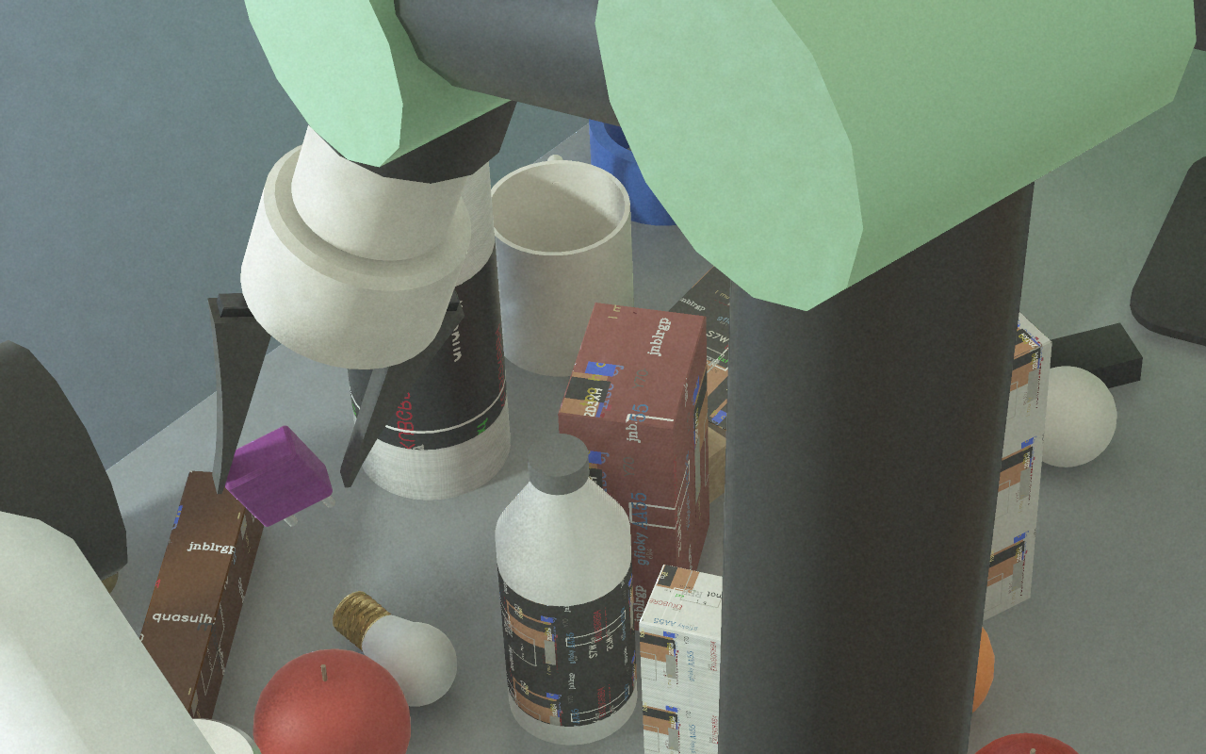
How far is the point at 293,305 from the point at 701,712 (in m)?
0.394

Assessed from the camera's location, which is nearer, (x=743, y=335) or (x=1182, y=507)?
(x=743, y=335)

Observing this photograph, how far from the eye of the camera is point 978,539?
36.65 inches

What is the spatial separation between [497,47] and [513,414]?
0.841 meters

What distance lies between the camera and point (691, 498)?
168.2cm

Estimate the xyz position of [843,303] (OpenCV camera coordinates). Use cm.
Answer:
(6.4, -2.0, 84.0)

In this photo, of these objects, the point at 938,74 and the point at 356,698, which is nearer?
the point at 938,74

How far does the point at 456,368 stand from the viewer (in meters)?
1.720

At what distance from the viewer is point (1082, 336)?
6.019 feet

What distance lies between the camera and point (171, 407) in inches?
90.35

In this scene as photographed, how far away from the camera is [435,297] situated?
1237mm

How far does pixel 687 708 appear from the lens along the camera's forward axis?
1.532m

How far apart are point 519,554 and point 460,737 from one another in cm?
13.8

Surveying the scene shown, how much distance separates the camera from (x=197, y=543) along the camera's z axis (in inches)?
67.13

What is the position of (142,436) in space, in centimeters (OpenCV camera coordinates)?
(-33.4, 4.3, 228.5)

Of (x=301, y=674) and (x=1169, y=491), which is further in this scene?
(x=1169, y=491)

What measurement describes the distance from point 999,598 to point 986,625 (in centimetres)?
1.7
